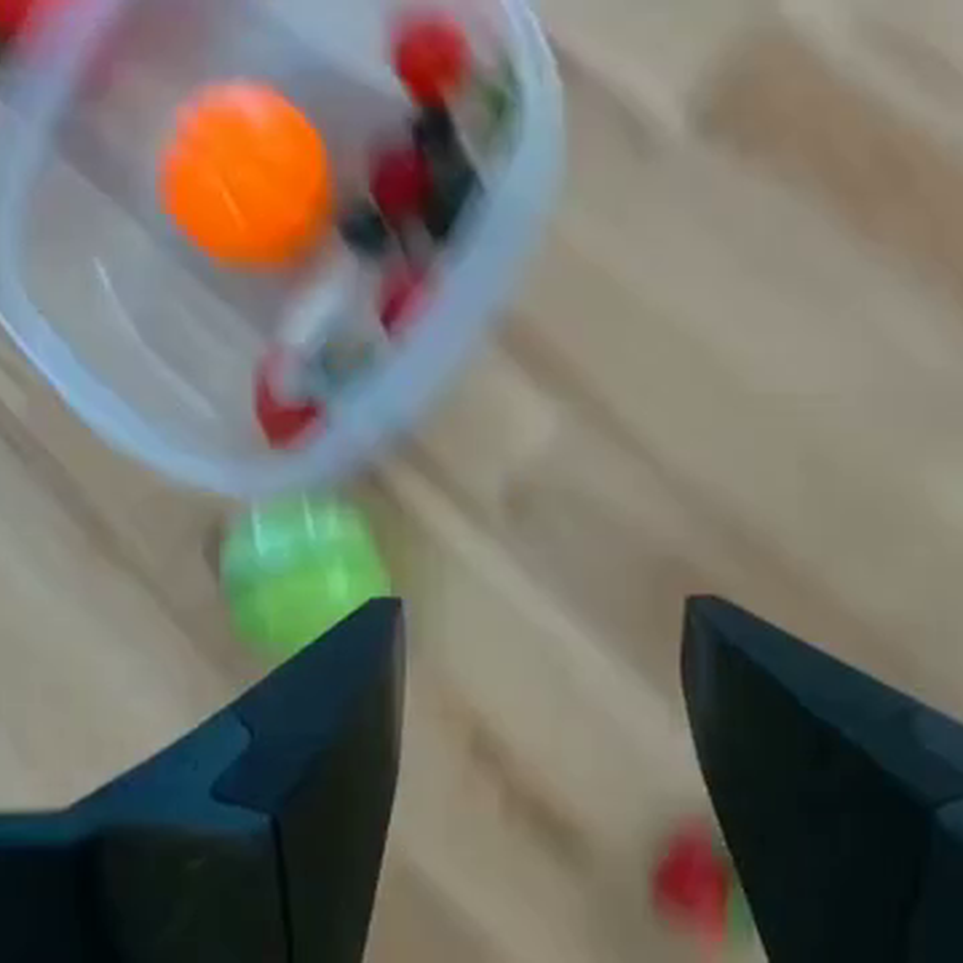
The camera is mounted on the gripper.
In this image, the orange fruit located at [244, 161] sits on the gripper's left.
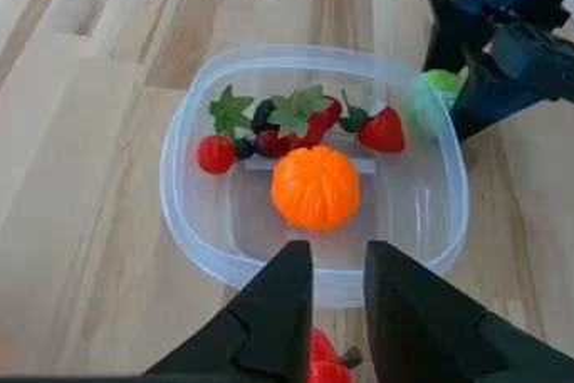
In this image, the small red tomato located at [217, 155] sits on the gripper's left.
